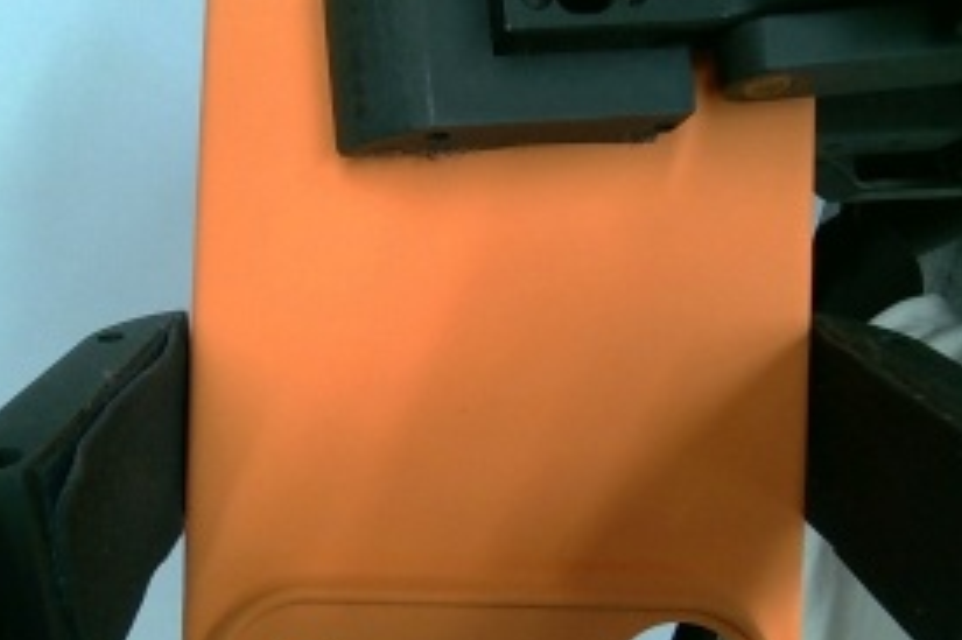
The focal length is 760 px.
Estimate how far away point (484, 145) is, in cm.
8.3
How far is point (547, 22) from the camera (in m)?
0.072
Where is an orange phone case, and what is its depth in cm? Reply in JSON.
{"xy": [498, 358], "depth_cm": 8.8}
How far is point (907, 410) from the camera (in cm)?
7.4
